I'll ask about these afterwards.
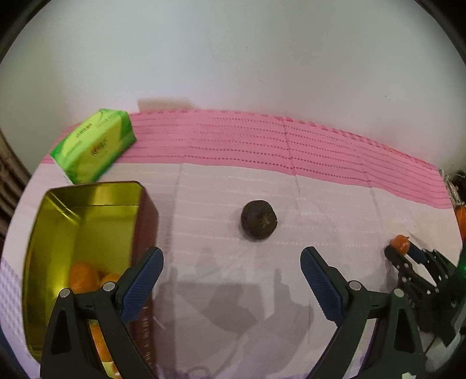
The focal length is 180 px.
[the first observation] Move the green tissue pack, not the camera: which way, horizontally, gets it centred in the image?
right
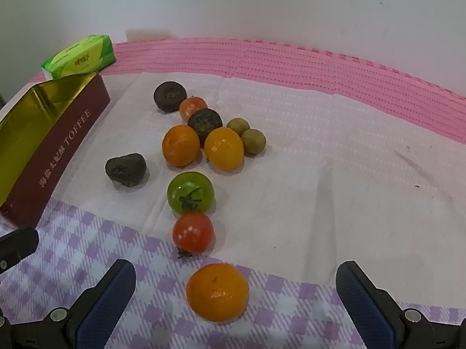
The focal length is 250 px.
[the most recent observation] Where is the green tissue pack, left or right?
left
